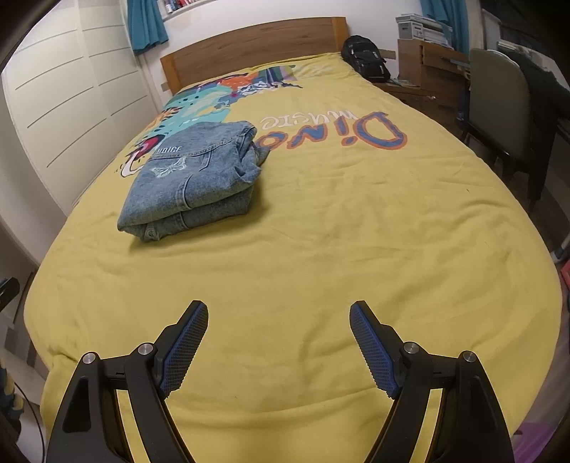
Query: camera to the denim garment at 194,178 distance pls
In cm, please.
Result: 27.7 cm.
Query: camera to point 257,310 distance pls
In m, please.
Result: 0.215 m.
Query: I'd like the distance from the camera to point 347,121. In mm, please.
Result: 477 mm.
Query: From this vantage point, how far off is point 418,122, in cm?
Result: 46.0 cm.
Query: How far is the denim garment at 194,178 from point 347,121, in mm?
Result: 411 mm.
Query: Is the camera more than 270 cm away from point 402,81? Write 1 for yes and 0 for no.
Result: 0
